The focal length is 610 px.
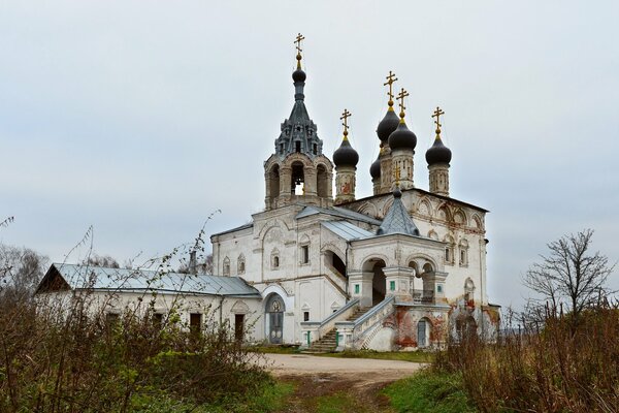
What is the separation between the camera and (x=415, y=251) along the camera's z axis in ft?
72.8

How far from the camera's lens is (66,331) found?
13.4 feet

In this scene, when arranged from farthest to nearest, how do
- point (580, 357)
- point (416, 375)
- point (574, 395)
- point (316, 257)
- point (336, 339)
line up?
point (316, 257) → point (336, 339) → point (416, 375) → point (580, 357) → point (574, 395)

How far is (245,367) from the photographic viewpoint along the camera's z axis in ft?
29.0

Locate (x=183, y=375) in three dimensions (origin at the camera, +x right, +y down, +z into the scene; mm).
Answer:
(-1429, 1907, 6867)

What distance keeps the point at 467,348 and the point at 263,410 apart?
9.71ft

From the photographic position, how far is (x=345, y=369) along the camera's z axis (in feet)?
44.5

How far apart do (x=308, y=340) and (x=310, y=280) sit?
451 cm

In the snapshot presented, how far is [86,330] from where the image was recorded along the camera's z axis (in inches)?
231

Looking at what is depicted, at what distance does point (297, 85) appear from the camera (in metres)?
30.8

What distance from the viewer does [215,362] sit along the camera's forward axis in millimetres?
7918

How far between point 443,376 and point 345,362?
6.77 meters

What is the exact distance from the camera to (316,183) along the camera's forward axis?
28047 mm

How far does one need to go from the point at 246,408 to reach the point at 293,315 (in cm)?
1791

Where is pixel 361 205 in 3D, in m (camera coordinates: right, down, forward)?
(2.70, -0.03, 31.52)

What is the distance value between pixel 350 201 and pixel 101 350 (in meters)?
27.4

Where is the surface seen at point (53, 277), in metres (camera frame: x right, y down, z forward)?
(-9.79, 2.70, 23.19)

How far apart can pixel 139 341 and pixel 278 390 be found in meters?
4.59

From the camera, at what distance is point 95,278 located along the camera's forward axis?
5305 millimetres

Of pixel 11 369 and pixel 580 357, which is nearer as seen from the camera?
pixel 11 369

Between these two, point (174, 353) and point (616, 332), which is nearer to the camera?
point (174, 353)

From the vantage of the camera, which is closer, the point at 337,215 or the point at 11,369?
the point at 11,369

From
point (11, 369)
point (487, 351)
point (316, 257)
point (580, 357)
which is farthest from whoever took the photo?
point (316, 257)
